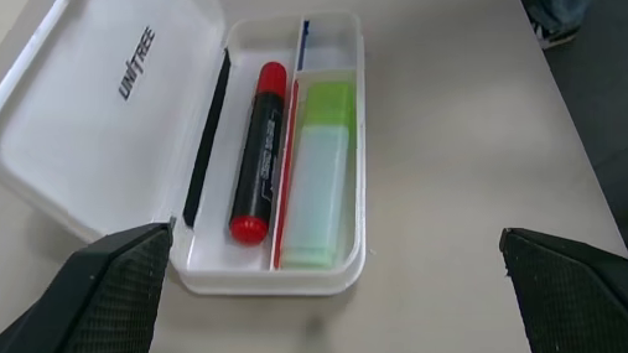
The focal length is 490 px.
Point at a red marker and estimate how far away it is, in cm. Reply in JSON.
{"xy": [259, 152], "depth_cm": 23.2}
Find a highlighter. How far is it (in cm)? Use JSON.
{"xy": [318, 176], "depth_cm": 22.0}
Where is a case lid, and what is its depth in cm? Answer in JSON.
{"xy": [97, 97], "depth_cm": 18.2}
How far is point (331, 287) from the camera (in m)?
0.203
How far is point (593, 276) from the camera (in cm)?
7.3
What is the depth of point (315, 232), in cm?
20.3
